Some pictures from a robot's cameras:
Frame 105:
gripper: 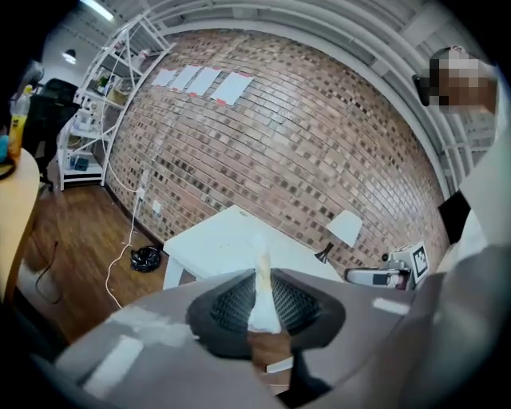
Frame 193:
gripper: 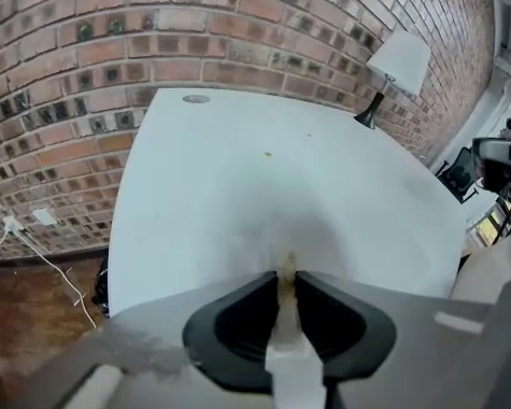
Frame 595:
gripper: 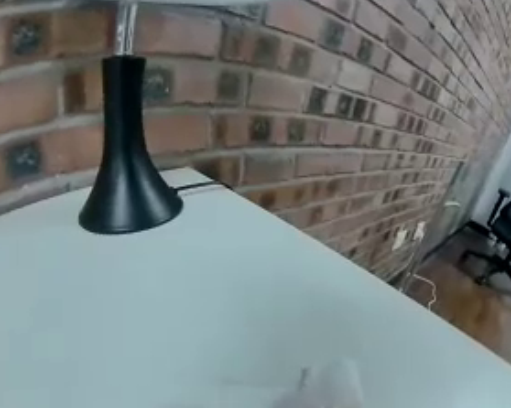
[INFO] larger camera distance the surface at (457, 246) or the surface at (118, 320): the surface at (457, 246)
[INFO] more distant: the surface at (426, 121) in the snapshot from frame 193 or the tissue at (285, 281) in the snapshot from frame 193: the surface at (426, 121) in the snapshot from frame 193
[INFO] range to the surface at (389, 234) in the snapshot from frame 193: 16cm
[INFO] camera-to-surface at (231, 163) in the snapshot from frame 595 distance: 46cm
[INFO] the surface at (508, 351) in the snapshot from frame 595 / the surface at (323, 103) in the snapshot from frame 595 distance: 157cm
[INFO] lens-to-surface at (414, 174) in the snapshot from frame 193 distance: 31cm
